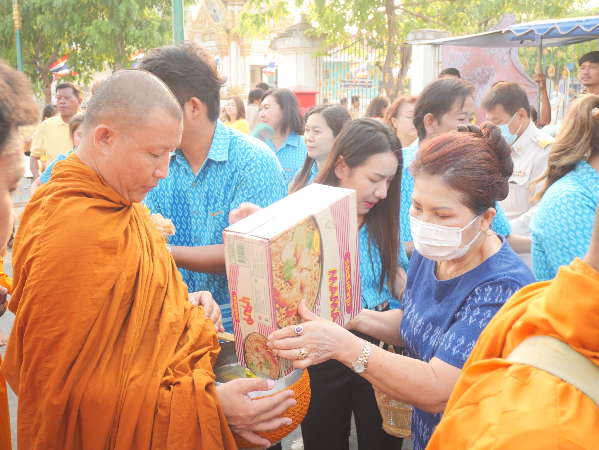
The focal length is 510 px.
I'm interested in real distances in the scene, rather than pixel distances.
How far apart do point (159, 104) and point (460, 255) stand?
1216 millimetres

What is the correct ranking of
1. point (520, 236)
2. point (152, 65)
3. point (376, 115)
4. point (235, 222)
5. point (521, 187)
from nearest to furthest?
point (235, 222) → point (152, 65) → point (520, 236) → point (521, 187) → point (376, 115)

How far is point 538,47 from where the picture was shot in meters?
8.34

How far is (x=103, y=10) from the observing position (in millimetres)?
18234

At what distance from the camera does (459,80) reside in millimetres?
4000

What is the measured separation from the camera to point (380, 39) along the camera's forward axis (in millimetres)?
12781

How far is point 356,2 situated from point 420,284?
11380 mm

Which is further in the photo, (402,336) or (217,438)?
(402,336)

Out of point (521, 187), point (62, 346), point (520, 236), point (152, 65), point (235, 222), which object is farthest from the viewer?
point (521, 187)

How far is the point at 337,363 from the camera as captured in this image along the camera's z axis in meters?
2.37

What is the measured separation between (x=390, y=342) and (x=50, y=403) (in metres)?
1.34

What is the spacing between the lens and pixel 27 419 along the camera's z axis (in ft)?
5.18

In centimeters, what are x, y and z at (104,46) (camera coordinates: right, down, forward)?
(-688, -629, 1781)

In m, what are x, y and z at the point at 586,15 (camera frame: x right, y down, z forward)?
(11.65, -8.50, 20.50)

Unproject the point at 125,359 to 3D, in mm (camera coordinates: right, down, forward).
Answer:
(-543, 421, 1580)

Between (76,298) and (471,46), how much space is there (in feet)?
32.9

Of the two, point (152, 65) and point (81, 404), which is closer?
point (81, 404)

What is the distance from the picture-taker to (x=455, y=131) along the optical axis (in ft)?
6.89

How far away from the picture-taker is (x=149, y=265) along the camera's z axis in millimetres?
1727

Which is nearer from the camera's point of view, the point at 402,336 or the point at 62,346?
the point at 62,346

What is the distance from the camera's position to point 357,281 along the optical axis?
189 centimetres

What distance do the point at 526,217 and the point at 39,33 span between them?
2102 centimetres

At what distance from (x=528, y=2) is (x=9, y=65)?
1429 cm
